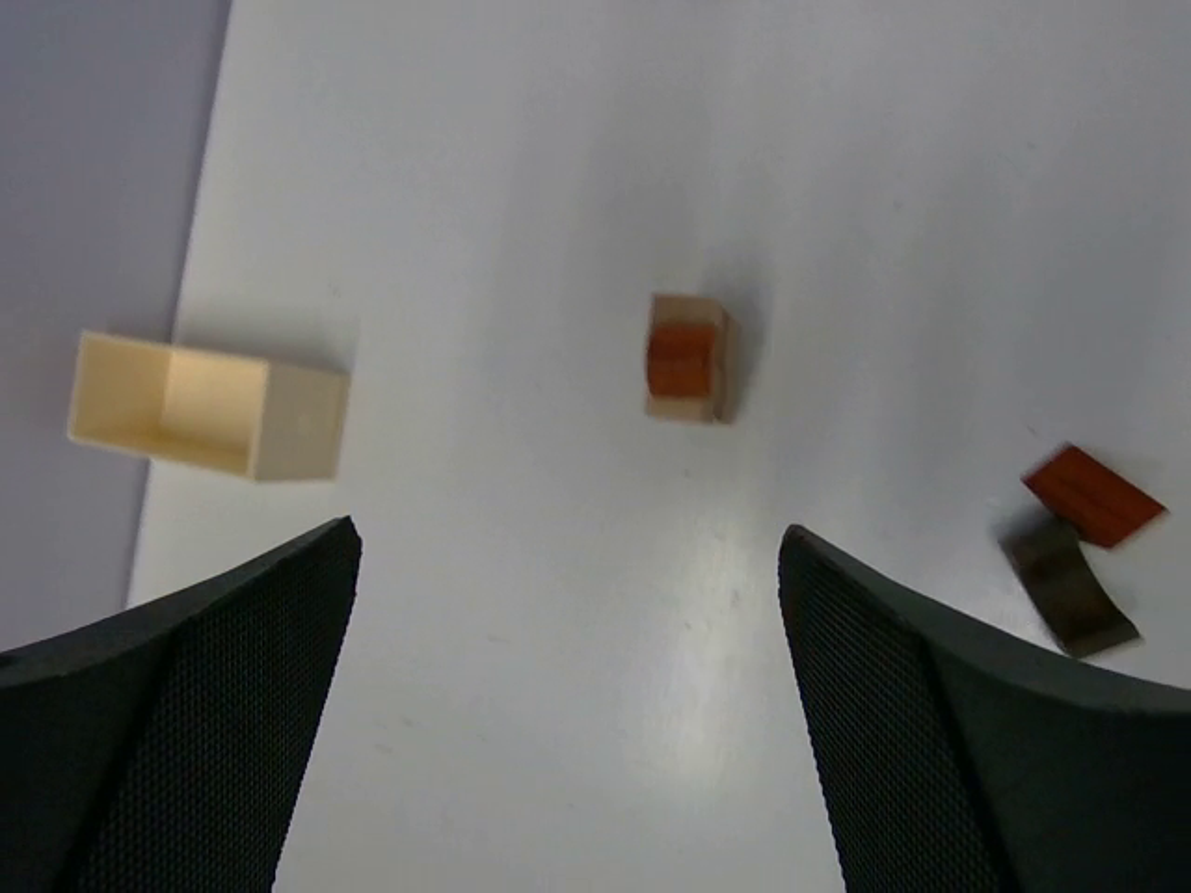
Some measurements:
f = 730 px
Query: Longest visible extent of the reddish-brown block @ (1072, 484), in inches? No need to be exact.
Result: approx. 2in
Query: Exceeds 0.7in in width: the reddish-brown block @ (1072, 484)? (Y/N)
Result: Y
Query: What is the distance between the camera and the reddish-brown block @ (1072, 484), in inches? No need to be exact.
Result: approx. 14in
